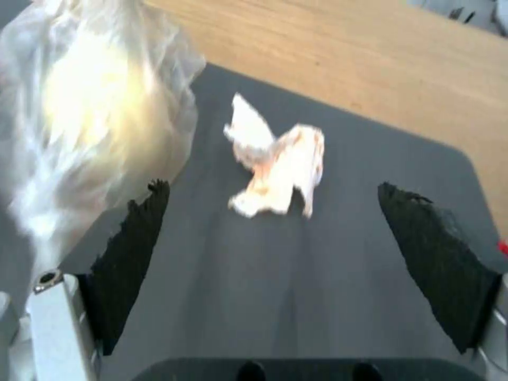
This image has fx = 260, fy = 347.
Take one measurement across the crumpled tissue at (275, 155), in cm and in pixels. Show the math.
Actual size ≈ 6.9 cm
Edges: (234, 155), (324, 155)
Size in pixels = 324 - 234 = 90 px
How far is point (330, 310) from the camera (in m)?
0.162
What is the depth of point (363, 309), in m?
0.168
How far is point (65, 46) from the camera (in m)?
0.123
